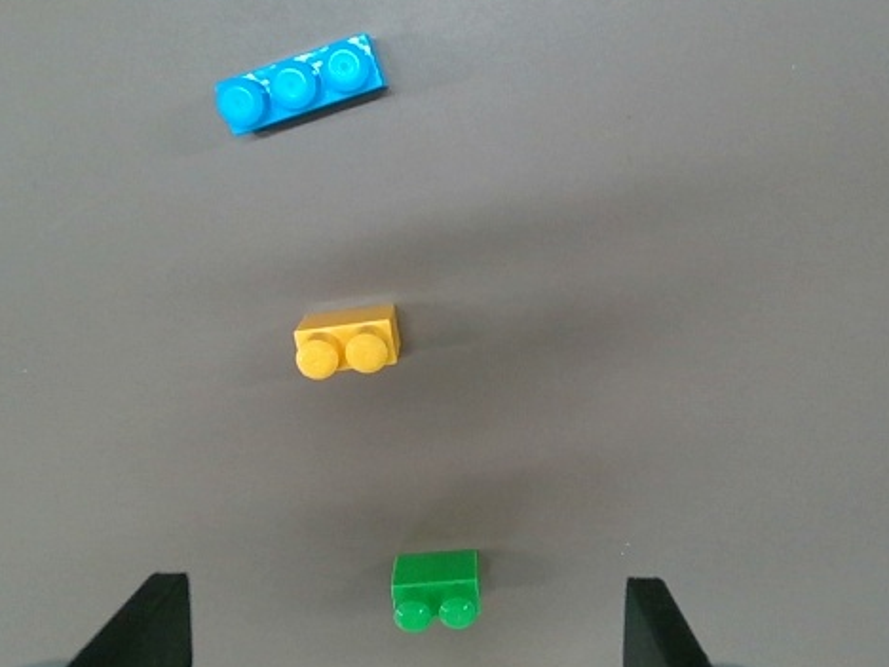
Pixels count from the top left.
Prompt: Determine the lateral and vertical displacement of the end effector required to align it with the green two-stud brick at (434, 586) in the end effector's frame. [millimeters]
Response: left 8, then down 166

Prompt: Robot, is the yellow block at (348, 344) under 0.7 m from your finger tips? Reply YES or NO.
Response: YES

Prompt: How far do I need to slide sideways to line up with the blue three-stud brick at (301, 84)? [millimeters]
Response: left 79

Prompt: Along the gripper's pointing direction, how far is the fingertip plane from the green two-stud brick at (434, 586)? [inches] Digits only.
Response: 13.9

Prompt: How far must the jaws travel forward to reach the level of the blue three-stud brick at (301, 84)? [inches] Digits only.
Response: 10.5

